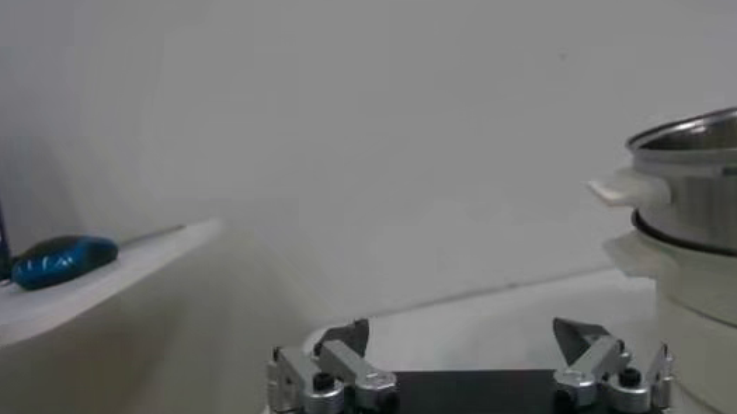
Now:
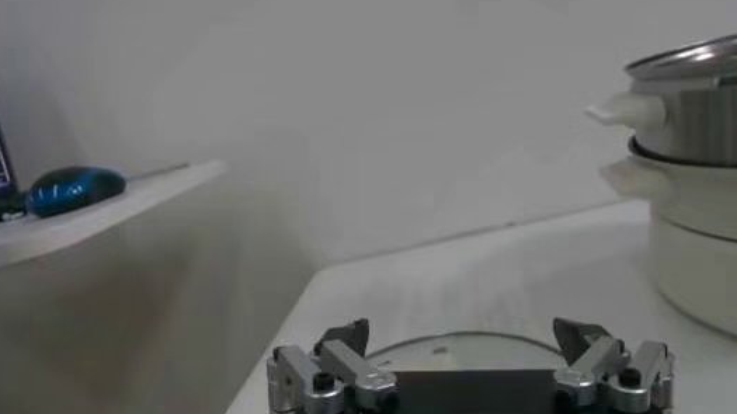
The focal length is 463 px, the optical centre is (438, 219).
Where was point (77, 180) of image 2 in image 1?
[68, 250]
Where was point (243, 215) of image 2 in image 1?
[238, 275]
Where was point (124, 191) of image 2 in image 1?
[116, 259]
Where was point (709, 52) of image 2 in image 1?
[709, 125]
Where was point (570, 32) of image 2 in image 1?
[569, 99]
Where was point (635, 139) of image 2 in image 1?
[638, 214]
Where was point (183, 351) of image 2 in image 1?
out of view
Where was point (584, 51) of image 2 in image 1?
[583, 117]
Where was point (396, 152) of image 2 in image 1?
[395, 213]
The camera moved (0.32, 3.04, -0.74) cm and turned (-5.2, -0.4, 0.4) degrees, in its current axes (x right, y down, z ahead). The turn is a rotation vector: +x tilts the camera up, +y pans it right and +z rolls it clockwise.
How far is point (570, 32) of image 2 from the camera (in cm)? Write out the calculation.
Match in image 1: (569, 99)
Lens distortion: small
Corrected for the turn = (569, 99) rotated by (5.2, 0.4, -0.4) degrees = (575, 52)
Shift in y = 52 - 32 = 20 px
Pixels from centre = 52 - 219 = -167 px
Depth = (focal length * move down - pixels from centre * move ahead) / shift = (463 * 3.04 - (-167) * (-0.74)) / 20 = (1407.52 - 123.58) / 20 = 1283.94 / 20 = 64.2 cm
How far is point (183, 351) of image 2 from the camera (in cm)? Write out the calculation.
Match in image 1: out of view, so can't triangulate
Estimated depth: about 79.8 cm
